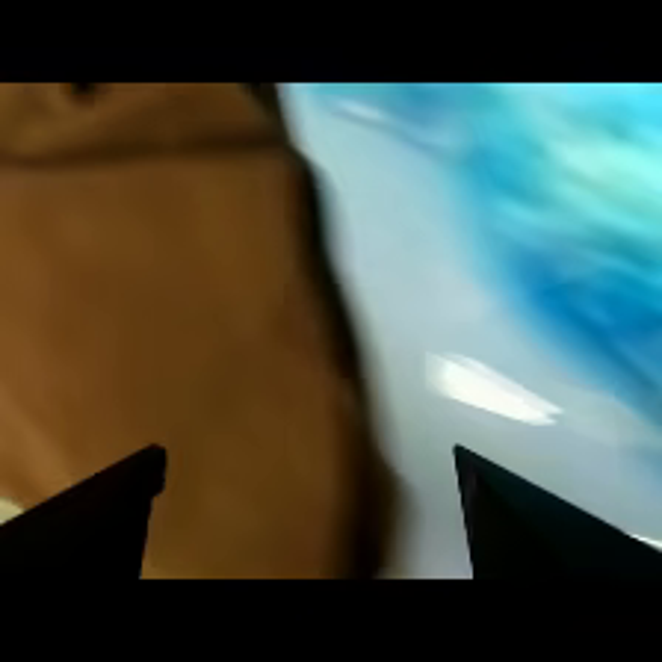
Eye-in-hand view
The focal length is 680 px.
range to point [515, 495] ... 0.135 m
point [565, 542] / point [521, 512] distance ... 0.013 m
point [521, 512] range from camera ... 0.128 m
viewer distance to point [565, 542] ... 0.116 m
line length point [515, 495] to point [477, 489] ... 0.013 m
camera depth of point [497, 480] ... 0.143 m
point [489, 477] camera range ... 0.145 m
